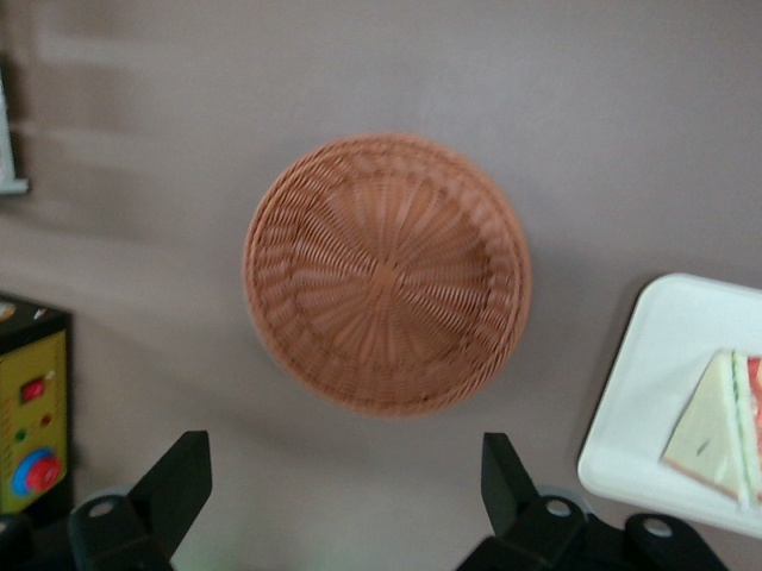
How far the fingers are from the round reddish-brown wicker basket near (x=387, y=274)?
(A) 68.4 cm
(B) 34.4 cm
-> B
